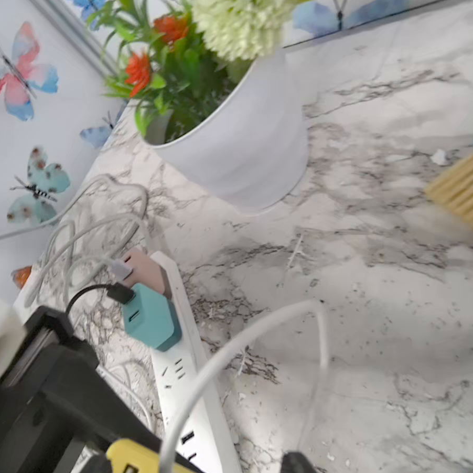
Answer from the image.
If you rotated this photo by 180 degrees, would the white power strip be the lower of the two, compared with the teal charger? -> no
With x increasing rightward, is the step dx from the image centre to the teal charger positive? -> no
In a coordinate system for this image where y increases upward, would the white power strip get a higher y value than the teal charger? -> no
